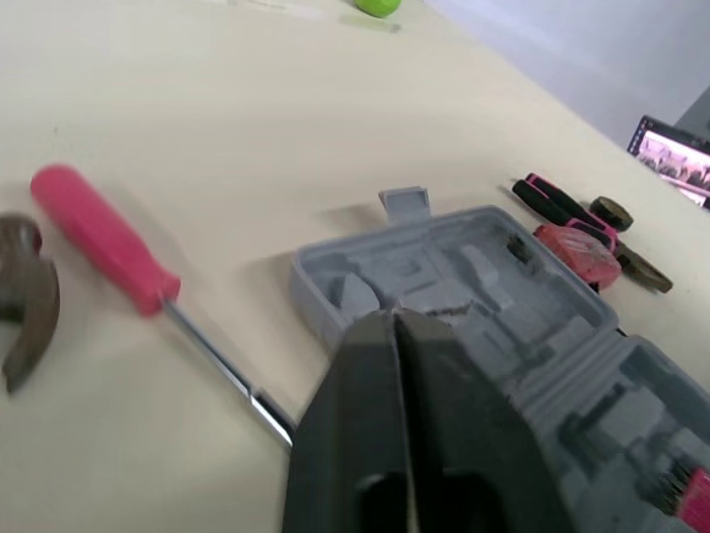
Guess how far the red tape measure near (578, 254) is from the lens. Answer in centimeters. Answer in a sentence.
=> The z-distance from the camera to the red tape measure near (578, 254) is 36 cm.
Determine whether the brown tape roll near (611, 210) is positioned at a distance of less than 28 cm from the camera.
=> No.
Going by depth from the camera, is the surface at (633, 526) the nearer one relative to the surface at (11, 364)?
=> No.
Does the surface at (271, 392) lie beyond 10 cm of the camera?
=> Yes.
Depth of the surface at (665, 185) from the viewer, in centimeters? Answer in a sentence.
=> The distance from the camera to the surface at (665, 185) is 63 cm.
